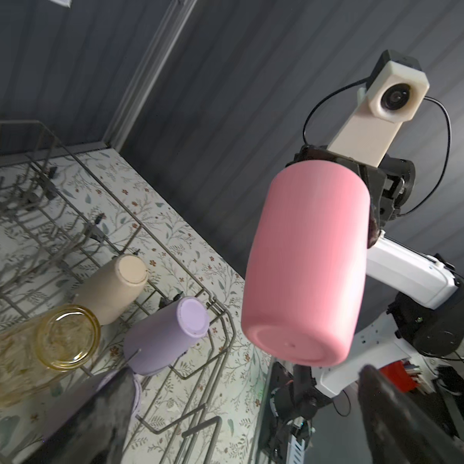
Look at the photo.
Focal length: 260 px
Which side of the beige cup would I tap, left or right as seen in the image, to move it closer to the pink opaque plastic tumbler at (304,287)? Left
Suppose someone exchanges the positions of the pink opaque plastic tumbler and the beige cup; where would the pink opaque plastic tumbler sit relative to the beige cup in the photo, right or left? Left
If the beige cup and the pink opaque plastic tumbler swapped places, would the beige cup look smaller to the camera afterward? No
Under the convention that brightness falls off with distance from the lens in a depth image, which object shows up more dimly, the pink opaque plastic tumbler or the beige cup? The beige cup
